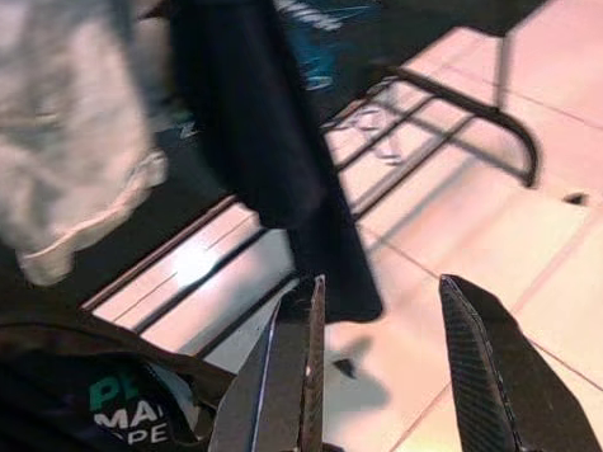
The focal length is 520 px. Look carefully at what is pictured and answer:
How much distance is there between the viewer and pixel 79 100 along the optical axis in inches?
13.77

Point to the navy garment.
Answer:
(251, 126)

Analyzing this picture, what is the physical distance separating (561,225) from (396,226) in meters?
0.323

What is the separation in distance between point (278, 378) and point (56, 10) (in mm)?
342

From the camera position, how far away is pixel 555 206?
1012 millimetres

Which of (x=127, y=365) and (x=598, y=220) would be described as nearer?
(x=127, y=365)

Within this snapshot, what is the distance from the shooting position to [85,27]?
359mm

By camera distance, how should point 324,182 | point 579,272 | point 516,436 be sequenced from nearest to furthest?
point 516,436
point 324,182
point 579,272

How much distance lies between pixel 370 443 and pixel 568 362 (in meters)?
0.345

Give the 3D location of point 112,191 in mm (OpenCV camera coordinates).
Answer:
(-125, -23, 353)

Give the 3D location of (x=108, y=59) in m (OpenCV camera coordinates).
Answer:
(-0.135, -0.117, 0.373)

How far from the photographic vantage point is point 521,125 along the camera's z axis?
1.005 meters

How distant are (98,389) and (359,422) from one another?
54.3 cm

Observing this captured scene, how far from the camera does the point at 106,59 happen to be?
1.217 feet

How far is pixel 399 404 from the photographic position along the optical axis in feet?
2.689

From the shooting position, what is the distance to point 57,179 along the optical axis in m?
0.326

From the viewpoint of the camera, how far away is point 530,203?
102.7 centimetres

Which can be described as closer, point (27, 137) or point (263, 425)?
point (263, 425)
